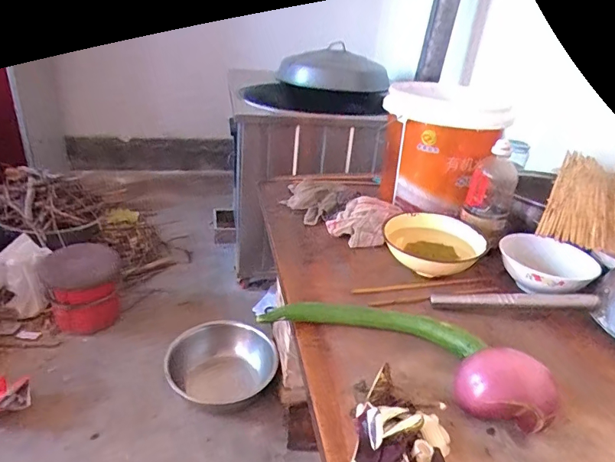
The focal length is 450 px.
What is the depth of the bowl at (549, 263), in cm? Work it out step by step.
Edge pixels: (502, 264), (600, 264)
Physical size ≈ 16.5 cm
Apparent size = 600 - 502 = 98 px
Distance = focal length × physical size / apparent size = 450 × 16.5 / 98 = 75.8 cm
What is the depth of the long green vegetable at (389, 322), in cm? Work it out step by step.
Edge pixels: (270, 309), (485, 347)
Physical size ≈ 31.6 cm
Apparent size = √((485 - 270)² + (347 - 309)²) = 218 px
Distance = focal length × physical size / apparent size = 450 × 31.6 / 218 = 65.2 cm
